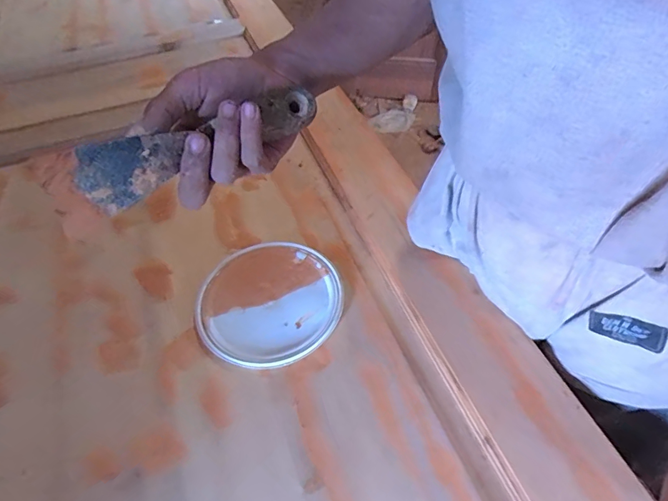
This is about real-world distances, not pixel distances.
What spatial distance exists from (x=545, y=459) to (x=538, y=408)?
1.95 inches

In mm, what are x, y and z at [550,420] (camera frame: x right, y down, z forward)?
(212, 166, 421)

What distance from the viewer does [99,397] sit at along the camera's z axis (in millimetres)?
466

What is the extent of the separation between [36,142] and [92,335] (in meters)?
0.46

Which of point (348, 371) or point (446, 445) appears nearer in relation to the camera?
point (446, 445)

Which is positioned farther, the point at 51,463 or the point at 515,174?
the point at 51,463

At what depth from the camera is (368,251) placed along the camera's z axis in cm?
58.1

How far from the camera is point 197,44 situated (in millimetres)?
1032

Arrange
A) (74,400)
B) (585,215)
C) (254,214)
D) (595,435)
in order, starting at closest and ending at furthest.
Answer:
(585,215)
(595,435)
(74,400)
(254,214)

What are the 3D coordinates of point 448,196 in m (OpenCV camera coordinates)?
(0.121, -0.057, 0.457)

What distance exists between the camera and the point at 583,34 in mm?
200

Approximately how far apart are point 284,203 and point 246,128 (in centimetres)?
37.0

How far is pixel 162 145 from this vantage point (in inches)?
10.84

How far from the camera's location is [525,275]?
385mm

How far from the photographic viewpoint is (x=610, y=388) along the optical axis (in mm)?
434

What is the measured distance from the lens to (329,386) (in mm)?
465

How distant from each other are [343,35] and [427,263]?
30.0cm

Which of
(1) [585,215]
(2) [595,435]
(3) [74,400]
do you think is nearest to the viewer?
(1) [585,215]

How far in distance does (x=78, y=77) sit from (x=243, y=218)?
615 mm

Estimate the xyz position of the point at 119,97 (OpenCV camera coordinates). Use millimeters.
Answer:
(-431, -309, 866)

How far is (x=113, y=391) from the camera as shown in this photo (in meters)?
0.47

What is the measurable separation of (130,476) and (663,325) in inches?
19.54

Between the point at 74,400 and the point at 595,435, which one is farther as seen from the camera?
the point at 74,400
